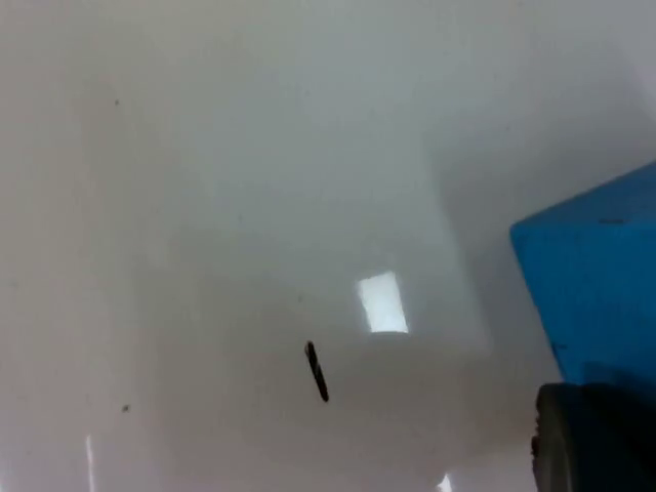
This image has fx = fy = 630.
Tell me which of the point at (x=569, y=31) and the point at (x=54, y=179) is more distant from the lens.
the point at (x=569, y=31)
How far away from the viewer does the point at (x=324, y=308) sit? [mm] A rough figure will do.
~130mm
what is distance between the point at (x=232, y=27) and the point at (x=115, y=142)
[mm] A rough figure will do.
~33mm
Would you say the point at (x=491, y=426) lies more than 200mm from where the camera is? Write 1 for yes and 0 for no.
0
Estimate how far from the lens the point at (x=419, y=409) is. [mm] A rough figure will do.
~135mm
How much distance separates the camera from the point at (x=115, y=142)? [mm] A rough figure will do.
~121mm
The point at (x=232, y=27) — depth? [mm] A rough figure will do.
~126mm
